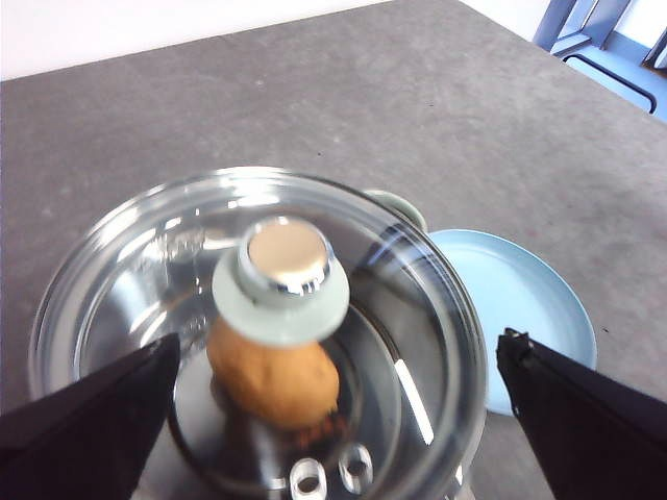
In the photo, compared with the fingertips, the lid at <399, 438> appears lower.
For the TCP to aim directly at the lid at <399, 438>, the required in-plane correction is 37 mm to the right and 144 mm down.
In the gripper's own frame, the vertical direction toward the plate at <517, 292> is down.
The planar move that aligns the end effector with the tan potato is 33 mm to the left and 104 mm down.
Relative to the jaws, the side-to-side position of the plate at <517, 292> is 183 mm to the right.
